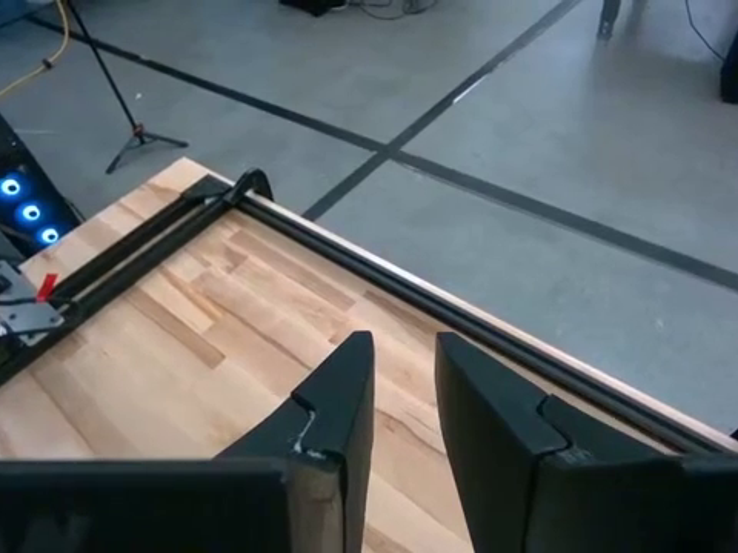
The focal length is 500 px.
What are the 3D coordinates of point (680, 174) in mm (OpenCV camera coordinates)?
(1254, -412, 2001)

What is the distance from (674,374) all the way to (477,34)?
91.33 inches

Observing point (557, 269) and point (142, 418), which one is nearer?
point (142, 418)

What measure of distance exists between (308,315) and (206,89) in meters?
2.733

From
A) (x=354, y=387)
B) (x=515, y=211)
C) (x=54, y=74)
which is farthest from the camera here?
(x=54, y=74)

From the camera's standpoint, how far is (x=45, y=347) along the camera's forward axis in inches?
24.85

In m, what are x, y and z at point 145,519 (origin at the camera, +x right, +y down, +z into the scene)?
(-0.016, 0.017, 0.035)

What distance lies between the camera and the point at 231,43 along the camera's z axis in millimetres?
3300

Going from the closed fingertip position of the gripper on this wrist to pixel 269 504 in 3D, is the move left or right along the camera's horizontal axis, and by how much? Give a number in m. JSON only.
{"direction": "left", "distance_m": 0.017}

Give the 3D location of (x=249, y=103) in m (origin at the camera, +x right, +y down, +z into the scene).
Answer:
(-0.662, -0.962, 2.767)

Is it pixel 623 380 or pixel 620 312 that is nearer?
pixel 623 380

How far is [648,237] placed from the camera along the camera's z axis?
1.804 metres

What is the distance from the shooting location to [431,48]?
9.611 ft

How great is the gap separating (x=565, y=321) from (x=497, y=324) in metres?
1.158

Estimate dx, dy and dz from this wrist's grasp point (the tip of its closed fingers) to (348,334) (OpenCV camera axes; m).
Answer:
(-0.035, 0.051, 0.491)

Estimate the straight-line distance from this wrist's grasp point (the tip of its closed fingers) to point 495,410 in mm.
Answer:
39

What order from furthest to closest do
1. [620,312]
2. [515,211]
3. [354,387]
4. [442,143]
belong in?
[442,143], [515,211], [620,312], [354,387]

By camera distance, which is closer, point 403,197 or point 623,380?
point 623,380

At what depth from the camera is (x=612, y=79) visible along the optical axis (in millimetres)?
2501

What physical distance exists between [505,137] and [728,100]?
1.048 meters

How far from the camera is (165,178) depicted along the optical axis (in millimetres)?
844

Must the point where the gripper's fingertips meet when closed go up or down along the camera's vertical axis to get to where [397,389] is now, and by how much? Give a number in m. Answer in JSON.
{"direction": "down", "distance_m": 0.105}

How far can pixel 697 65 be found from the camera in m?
2.495

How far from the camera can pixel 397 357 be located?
0.572 meters

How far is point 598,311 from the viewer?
5.345 ft

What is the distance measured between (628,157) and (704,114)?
0.491m

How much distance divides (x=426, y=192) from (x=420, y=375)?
1619mm
